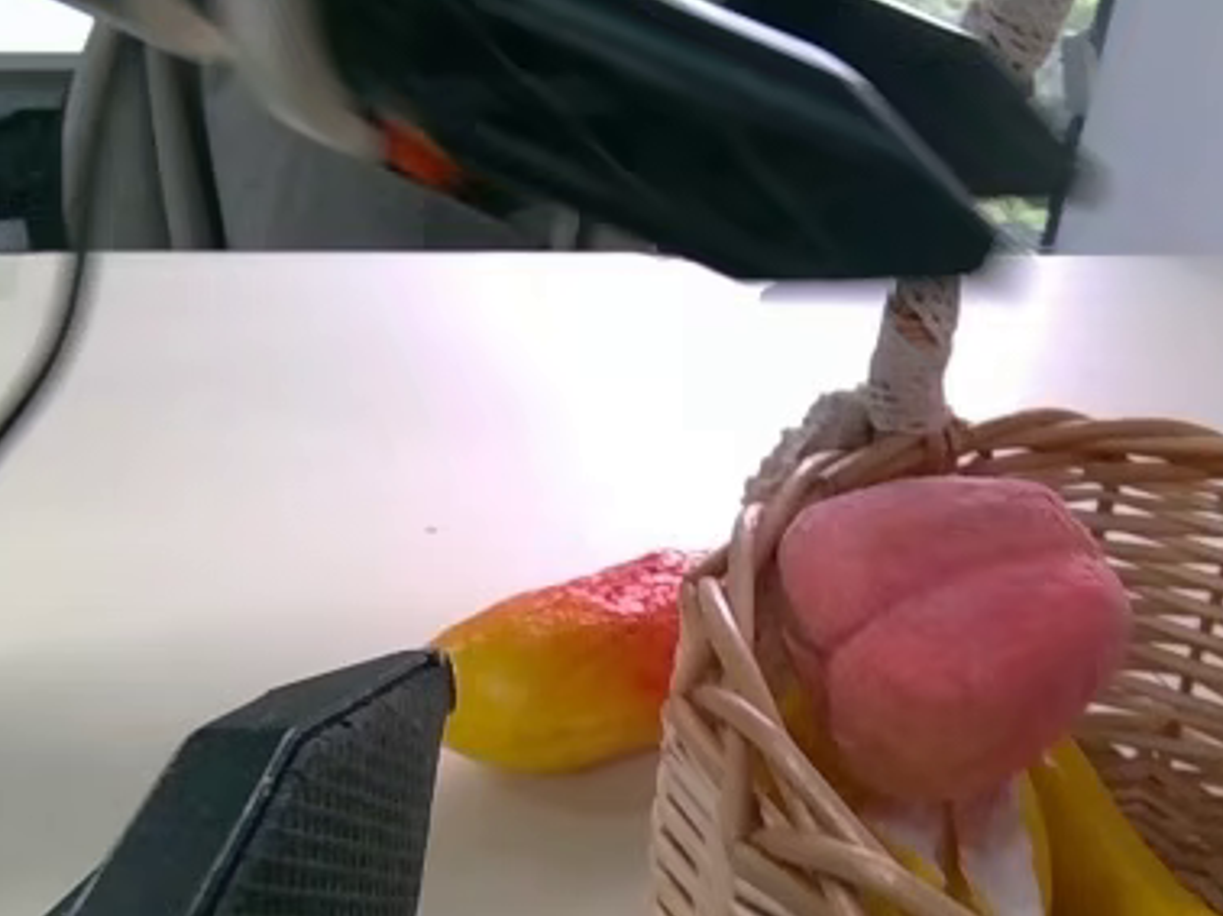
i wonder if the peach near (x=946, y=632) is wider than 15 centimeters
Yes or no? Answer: No.
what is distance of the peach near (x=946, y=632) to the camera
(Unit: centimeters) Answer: 23.3 centimeters.
